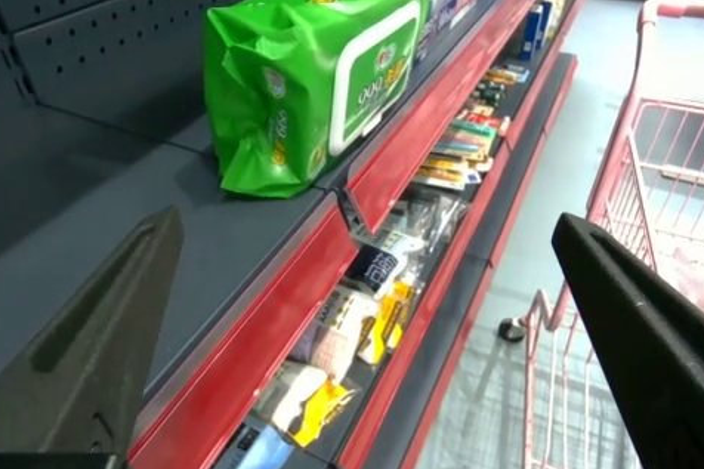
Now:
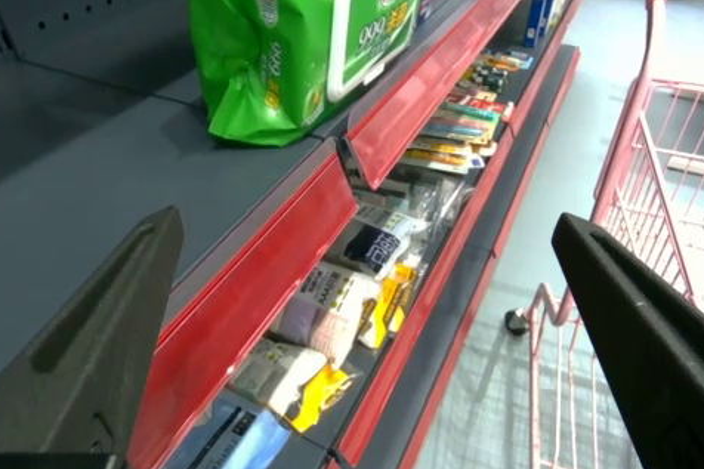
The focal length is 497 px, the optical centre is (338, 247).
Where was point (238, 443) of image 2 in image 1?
[243, 458]
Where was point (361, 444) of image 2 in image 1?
[361, 455]
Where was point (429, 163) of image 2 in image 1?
[427, 179]
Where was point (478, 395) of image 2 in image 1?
[476, 396]
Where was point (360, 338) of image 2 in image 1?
[359, 354]
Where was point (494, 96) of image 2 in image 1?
[491, 110]
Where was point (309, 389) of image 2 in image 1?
[311, 405]
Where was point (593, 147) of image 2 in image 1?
[590, 154]
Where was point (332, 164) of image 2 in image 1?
[333, 216]
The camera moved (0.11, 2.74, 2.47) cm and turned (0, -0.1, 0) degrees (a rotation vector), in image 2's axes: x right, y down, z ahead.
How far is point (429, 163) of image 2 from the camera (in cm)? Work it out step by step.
Same point in image 1: (427, 179)
Lens distortion: small
Without the rotation = (427, 179) rotated by (0, 0.1, 0) degrees = (428, 179)
Disparity in y = 179 - 163 = 16 px
Pixels from centre = 179 - 247 = -68 px
Depth = (focal length · move down - pixels from centre · move ahead) / disparity = (497 · 2.74 - (-68) · 2.47) / 16 = (1361.78 - (-167.96)) / 16 = 1529.74 / 16 = 95.6 cm
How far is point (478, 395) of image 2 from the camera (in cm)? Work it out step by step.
Same point in image 1: (476, 396)
Lens distortion: small
Without the rotation = (476, 396) rotated by (0, 0.1, 0) degrees = (477, 396)
Disparity in x = 477 - 478 = -1 px, too small to triangulate
Depth by eye ≈ 116.9 cm
